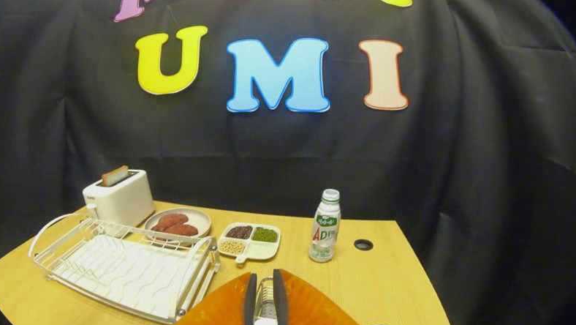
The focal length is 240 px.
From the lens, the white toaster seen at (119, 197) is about 20 inches away.
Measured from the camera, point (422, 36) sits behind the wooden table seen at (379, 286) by 10 inches.
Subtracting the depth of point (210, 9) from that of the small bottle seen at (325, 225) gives -8 inches.
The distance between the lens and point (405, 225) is 34 inches.
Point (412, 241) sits 33 inches from the camera.
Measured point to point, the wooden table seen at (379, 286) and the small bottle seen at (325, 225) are 8 inches apart.
